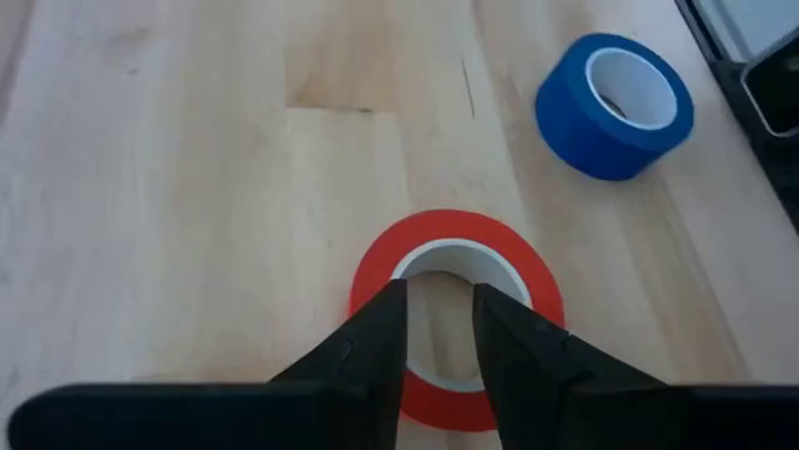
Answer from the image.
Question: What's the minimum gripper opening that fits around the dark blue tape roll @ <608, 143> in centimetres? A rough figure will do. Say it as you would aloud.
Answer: six centimetres

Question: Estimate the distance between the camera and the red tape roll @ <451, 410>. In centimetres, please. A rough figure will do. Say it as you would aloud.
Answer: eleven centimetres

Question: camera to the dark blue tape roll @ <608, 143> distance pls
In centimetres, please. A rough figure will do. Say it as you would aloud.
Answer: sixteen centimetres

